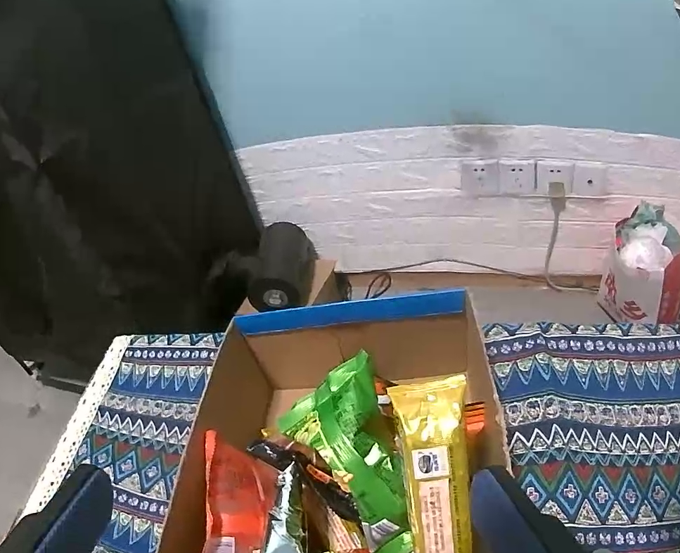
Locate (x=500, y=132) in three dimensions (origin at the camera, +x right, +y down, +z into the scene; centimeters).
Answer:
(34.0, -31.0, 83.5)

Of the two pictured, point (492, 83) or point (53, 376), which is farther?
point (53, 376)

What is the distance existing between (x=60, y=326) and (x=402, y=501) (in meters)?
0.74

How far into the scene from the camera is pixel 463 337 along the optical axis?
39.7cm

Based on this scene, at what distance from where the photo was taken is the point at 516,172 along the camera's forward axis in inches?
34.61

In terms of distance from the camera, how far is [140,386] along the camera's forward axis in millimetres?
515

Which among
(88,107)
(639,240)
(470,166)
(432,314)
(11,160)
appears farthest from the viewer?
(470,166)

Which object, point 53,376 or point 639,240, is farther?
point 53,376

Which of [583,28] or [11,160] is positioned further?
[583,28]

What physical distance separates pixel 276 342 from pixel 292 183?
2.199 feet

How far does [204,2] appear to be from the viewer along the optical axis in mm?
756

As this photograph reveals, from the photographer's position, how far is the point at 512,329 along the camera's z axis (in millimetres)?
447

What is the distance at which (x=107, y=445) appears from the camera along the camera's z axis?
0.45 m

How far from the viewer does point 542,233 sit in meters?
0.95

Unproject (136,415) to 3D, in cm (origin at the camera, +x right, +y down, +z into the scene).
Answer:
(-25.5, 17.0, 47.9)

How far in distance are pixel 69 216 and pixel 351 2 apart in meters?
0.64

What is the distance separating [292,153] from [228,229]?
0.23 metres

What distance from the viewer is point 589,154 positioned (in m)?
0.80

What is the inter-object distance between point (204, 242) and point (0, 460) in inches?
38.06

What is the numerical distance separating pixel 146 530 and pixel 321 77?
0.85m

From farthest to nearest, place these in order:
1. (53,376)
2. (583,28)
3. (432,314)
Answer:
(53,376) → (583,28) → (432,314)

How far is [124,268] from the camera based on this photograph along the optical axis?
26.18 inches

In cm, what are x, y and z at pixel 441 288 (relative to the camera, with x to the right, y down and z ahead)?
(26.0, 2.5, 109.2)
